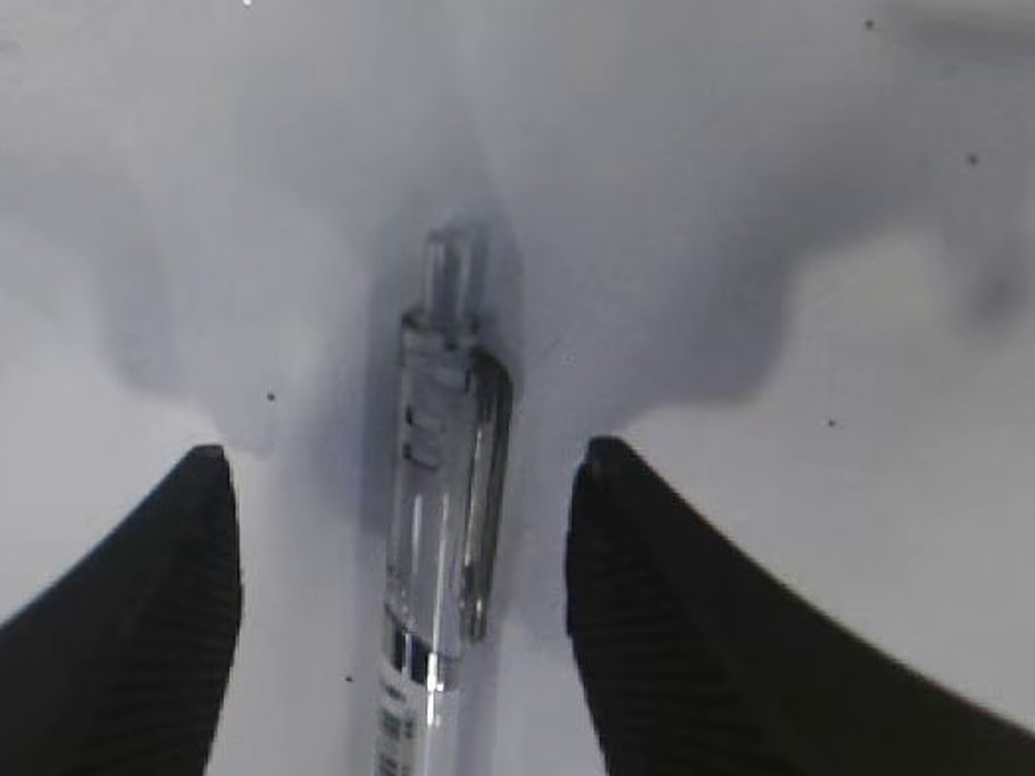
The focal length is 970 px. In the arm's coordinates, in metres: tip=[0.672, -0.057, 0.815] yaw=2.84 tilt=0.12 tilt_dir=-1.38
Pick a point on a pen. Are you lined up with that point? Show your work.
Pen: pixel (452, 387)
Where the gripper would land: (397, 440)
Offset right in the picture ≈ 0.007 m
Offset up in the picture ≈ 0.006 m
Picture right, in the arm's axes = (cos(yaw), sin(yaw)) = (cos(2.84), sin(2.84)) = (-0.955, 0.297)
Picture up, in the arm's axes = (-sin(yaw), cos(yaw)) = (-0.297, -0.955)
Move = offset right × picture right + offset up × picture up = 0.007 × (-0.955, 0.297) + 0.006 × (-0.297, -0.955) = (-0.008, -0.004) m
Goal = tip + move = (0.672, -0.057) + (-0.008, -0.004) = (0.664, -0.061) m
Length of the move = √((-0.008)² + (-0.004)²) = 0.009 m
Lined up (within 0.02 m)? 0.009 < 0.02, so yes
